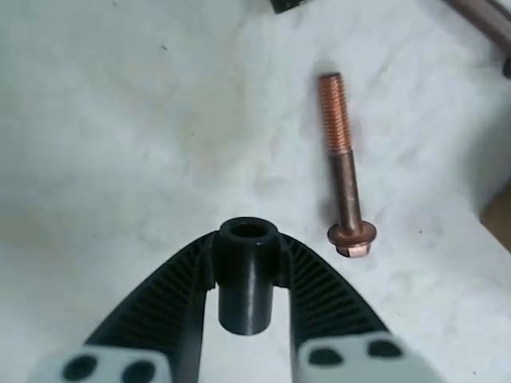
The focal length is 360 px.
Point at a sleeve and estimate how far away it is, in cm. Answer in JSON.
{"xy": [248, 291], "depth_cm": 12.3}
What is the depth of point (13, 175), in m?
0.157
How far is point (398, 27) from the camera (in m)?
0.126
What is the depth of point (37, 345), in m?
0.201
